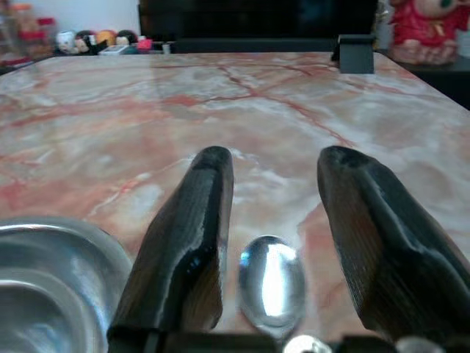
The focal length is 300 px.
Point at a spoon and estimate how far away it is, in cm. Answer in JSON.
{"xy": [271, 284], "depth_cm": 16.6}
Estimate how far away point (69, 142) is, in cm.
36.2
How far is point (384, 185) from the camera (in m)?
0.068
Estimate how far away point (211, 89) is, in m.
0.512
